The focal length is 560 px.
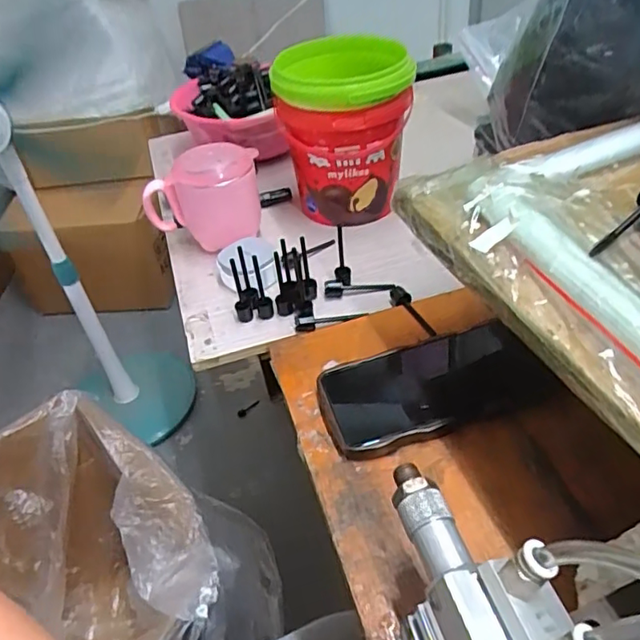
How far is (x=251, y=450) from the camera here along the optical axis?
1290mm

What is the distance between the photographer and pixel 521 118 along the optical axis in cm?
47.2

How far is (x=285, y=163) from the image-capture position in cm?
70.3

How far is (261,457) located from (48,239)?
25.06 inches

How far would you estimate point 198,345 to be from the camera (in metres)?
0.479

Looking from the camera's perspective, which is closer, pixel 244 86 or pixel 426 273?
pixel 426 273

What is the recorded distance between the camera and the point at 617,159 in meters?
0.360

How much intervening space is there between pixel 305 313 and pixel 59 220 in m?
1.212

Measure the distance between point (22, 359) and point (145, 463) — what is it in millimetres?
1081

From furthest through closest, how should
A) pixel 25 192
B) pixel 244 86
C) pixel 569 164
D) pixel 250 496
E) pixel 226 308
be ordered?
pixel 250 496, pixel 25 192, pixel 244 86, pixel 226 308, pixel 569 164

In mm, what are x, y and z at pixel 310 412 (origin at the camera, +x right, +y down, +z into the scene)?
(-7, 68, 416)

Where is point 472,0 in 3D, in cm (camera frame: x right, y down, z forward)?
(46.4, -97.0, 171.4)

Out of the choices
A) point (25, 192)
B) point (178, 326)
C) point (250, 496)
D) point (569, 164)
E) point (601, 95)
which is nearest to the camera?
point (569, 164)

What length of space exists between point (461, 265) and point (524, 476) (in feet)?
0.466

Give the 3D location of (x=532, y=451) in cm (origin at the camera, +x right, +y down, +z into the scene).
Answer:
(13.9, 8.6, 36.9)

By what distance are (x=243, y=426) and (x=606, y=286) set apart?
1146 millimetres

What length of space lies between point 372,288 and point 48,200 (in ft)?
3.849

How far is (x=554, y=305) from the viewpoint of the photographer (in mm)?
272

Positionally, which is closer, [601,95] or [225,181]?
[601,95]

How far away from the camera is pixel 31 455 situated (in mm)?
805

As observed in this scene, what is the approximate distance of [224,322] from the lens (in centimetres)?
49.8

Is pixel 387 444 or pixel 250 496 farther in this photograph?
pixel 250 496

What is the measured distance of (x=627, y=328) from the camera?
9.49 inches
